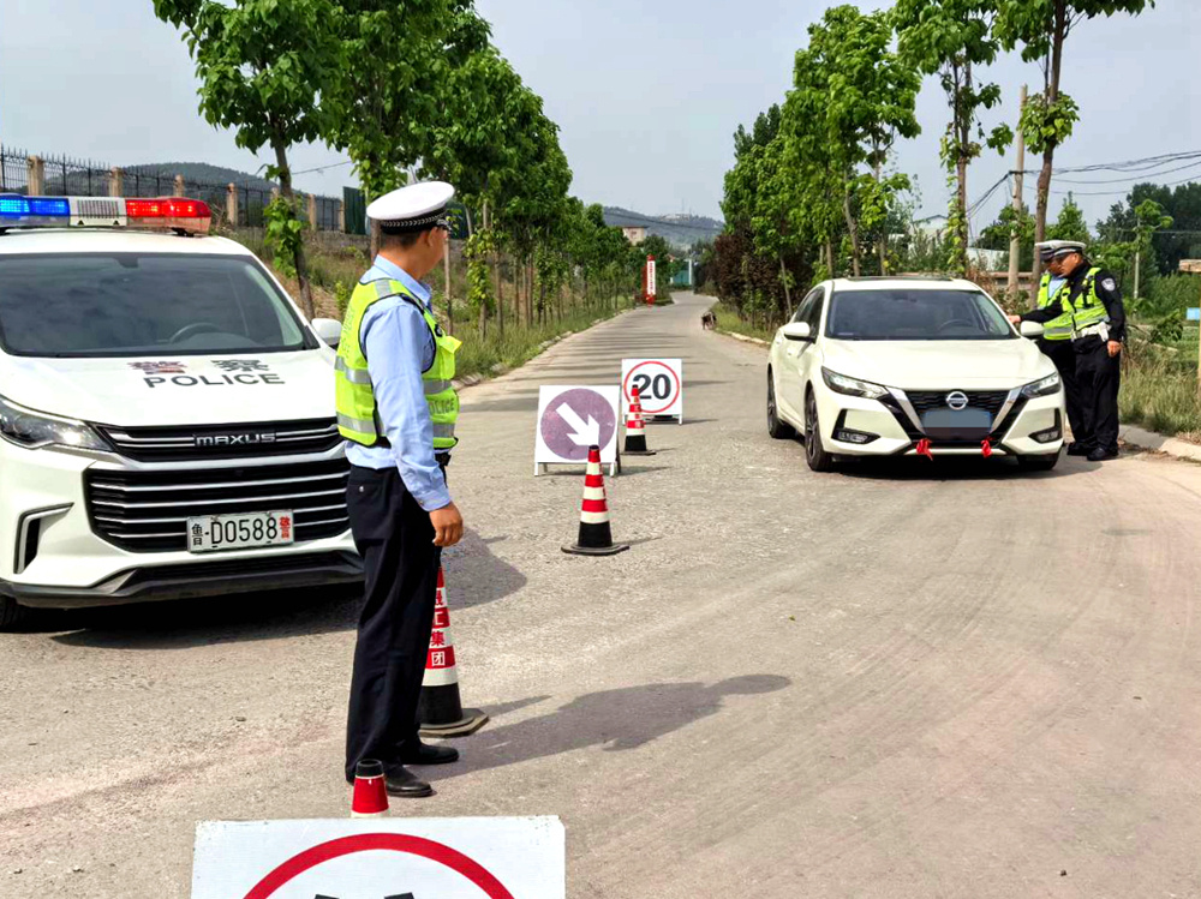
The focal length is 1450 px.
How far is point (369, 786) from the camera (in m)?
2.88
